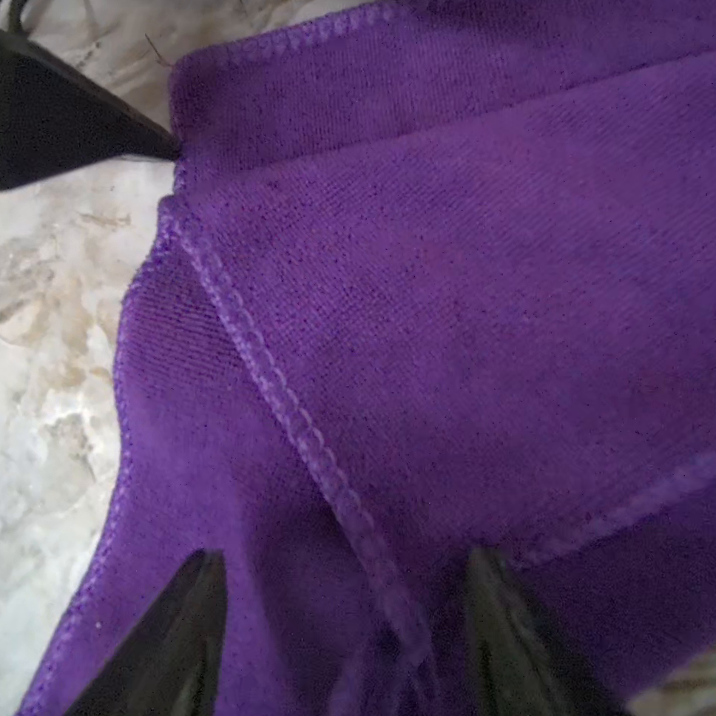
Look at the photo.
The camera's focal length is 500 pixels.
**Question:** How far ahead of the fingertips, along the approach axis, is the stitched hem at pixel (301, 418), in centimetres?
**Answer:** 2.2 cm

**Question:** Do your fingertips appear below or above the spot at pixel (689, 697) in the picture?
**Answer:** Above

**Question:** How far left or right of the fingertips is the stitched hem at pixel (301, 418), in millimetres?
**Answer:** Left: 11 mm

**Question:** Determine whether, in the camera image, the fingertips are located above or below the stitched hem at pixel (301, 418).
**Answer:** Below

